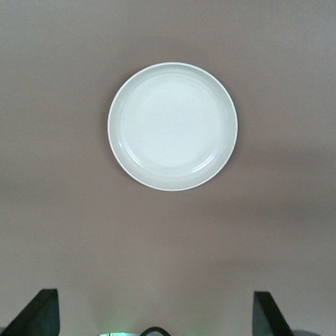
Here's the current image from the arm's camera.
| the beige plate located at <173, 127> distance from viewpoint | 524 mm |
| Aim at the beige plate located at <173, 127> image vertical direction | up |
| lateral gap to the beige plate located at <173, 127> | right by 3 mm |
